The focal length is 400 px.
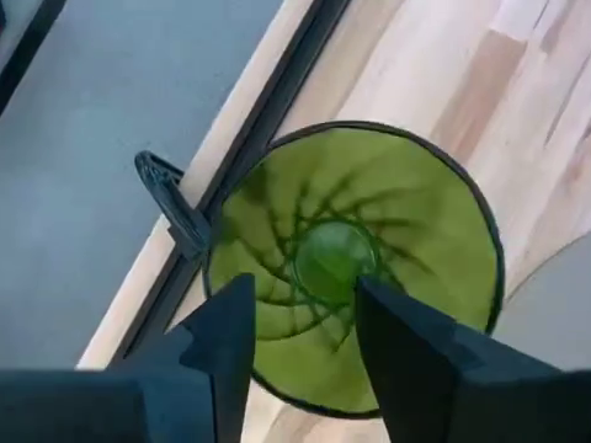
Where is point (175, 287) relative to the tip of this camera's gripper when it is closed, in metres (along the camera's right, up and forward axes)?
(-0.087, -0.025, 0.160)

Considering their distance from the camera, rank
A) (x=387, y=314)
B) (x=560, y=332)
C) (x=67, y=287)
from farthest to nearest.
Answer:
1. (x=67, y=287)
2. (x=560, y=332)
3. (x=387, y=314)

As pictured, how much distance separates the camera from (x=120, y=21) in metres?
1.20

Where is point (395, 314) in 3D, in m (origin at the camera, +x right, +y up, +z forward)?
(0.020, -0.019, 0.081)

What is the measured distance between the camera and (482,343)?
0.07 m

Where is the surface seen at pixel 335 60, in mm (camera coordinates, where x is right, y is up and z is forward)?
(29, 117, 293)

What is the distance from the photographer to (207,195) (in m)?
0.27

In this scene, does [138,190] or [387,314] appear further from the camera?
[138,190]

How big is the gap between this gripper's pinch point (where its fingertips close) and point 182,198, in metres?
0.18

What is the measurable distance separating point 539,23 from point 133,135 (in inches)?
43.27

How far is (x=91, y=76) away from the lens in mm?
1187

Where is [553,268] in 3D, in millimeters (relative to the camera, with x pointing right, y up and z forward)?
(171, -32, 272)

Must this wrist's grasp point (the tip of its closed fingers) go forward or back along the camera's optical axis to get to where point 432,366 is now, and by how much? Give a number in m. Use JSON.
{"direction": "back", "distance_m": 0.043}

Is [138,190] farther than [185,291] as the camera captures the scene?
Yes

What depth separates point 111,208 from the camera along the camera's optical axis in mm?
1146

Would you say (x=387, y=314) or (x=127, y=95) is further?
(x=127, y=95)

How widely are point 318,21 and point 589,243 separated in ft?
0.78

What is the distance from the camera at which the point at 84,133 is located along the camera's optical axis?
1.17m

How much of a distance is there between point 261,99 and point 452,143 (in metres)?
0.14

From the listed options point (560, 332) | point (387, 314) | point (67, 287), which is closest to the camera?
point (387, 314)

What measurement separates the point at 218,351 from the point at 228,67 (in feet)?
4.01

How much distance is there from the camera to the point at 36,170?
1168 millimetres

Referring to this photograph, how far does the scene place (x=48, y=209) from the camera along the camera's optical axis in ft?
3.78

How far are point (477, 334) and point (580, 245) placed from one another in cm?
25.4

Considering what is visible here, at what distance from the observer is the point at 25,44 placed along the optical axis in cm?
120.2

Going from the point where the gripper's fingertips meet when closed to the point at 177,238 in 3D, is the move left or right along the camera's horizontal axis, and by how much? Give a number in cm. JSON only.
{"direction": "left", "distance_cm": 8.2}

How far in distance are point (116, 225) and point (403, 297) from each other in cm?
118.5
